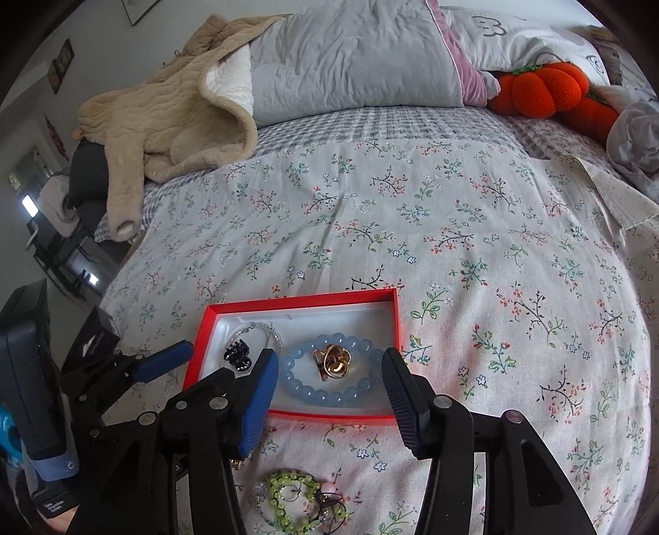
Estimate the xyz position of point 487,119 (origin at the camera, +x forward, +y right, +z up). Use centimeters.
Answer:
(41.4, 37.0, 40.3)

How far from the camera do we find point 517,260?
0.22 metres

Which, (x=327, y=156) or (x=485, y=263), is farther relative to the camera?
(x=327, y=156)

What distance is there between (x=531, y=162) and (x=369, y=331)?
0.41 meters

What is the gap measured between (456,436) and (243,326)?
0.681 ft

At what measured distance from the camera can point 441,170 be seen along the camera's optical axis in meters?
0.32

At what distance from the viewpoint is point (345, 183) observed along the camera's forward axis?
37.8 centimetres

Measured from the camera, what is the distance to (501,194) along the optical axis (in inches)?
11.16

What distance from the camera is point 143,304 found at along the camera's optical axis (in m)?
0.35

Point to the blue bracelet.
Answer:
(330, 395)

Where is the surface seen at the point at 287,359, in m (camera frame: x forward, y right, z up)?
(0.187, -0.033, -0.054)

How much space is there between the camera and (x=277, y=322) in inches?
8.63

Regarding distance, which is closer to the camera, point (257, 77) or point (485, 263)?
point (485, 263)

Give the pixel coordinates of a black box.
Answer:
(93, 338)

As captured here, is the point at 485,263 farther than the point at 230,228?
No

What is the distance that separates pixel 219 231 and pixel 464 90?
64.7 centimetres

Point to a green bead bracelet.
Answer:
[297, 502]

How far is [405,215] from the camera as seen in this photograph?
0.32 meters

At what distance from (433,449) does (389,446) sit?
12.4cm

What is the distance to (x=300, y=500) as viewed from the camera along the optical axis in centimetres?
15.1
